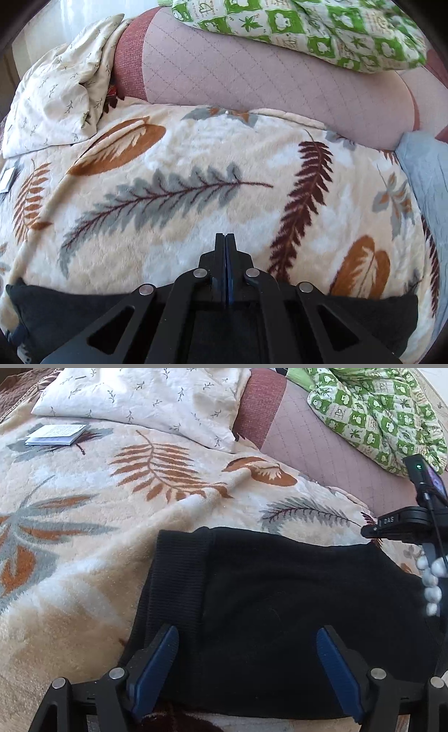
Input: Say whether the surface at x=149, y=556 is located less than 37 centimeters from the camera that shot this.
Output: yes
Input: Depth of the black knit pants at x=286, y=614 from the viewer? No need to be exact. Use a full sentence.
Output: The black knit pants at x=286, y=614 have a depth from the camera of 15 centimeters.
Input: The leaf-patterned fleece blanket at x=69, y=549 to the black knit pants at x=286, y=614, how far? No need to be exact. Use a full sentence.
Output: The distance of the leaf-patterned fleece blanket at x=69, y=549 from the black knit pants at x=286, y=614 is about 16 centimeters.
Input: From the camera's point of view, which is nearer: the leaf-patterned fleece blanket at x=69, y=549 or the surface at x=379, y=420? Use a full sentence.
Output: Checking the leaf-patterned fleece blanket at x=69, y=549 against the surface at x=379, y=420, the one with less depth is the leaf-patterned fleece blanket at x=69, y=549.
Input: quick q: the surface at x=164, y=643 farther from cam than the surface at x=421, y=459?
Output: no
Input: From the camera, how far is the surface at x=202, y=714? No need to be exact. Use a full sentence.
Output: From the look of it, the surface at x=202, y=714 is 9 centimeters from the camera.
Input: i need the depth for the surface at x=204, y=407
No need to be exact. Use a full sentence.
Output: In camera coordinates, the surface at x=204, y=407 has a depth of 32 centimeters.
